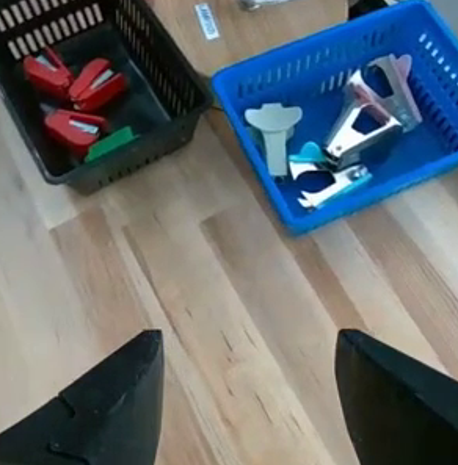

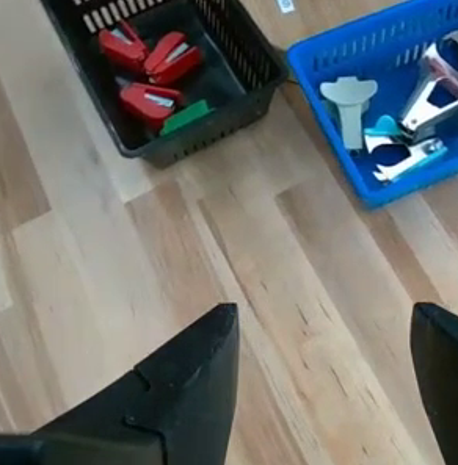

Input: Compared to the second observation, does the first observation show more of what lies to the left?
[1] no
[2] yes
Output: 1
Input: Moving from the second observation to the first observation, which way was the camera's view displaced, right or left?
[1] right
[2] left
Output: 1
